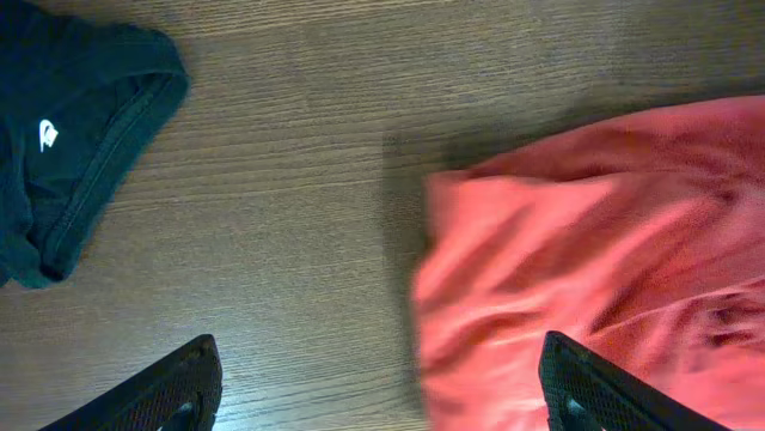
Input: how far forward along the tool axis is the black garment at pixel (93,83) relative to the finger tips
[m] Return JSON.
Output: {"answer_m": 0.164}
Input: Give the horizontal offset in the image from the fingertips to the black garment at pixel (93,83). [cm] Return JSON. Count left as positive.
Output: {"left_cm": 16.9}
